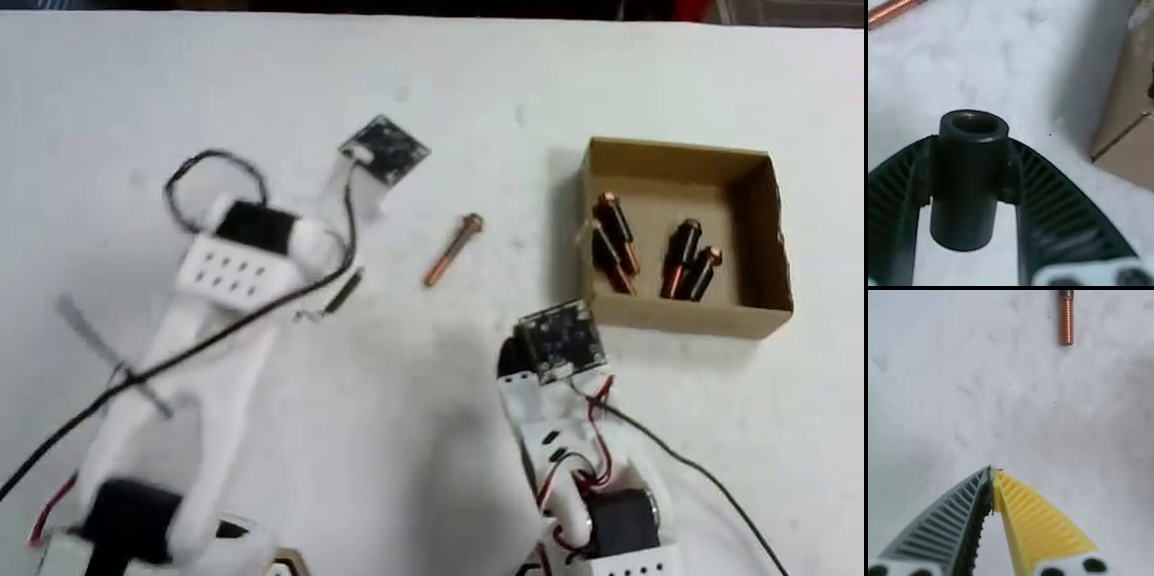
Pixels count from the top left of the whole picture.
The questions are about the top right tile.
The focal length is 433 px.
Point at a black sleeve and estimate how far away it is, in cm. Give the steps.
Position in the image: (966, 185)
Endpoints: (974, 111), (974, 250)
Size in the image = 250 - 111 = 139 px
Real size ≈ 4.1 cm
Distance from the camera = focal length · real size / size in the image = 433 · 4.1 / 139 = 12.8 cm
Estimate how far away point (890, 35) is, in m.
0.217
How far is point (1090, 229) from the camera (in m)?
0.093
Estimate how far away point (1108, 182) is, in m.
0.193
